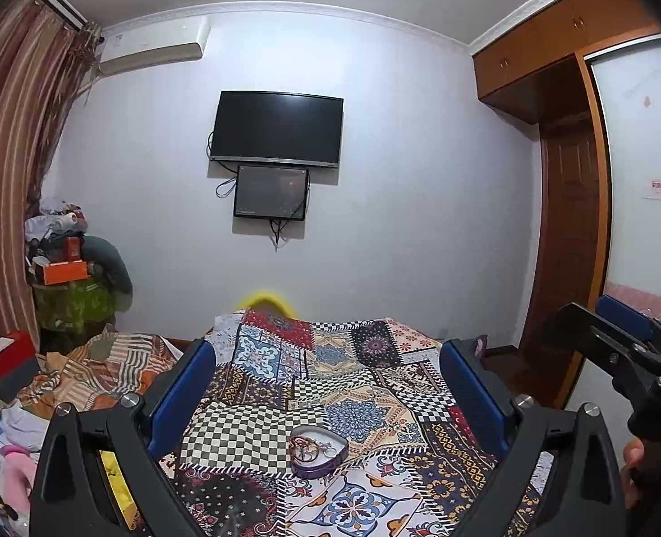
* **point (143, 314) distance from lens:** 4.9 ft
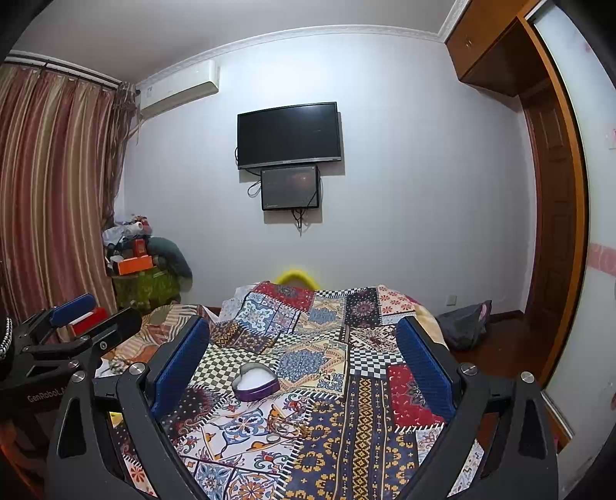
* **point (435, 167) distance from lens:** 4.7 ft
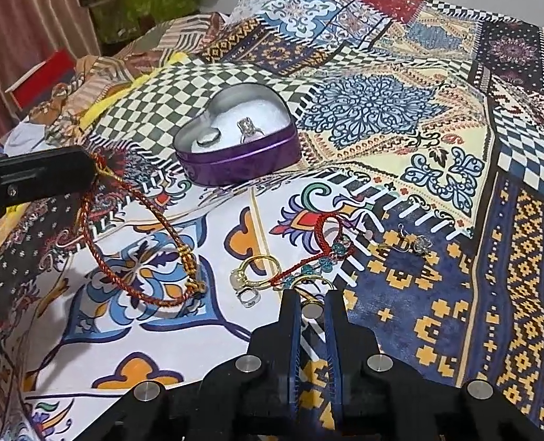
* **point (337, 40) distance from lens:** 1.5 ft
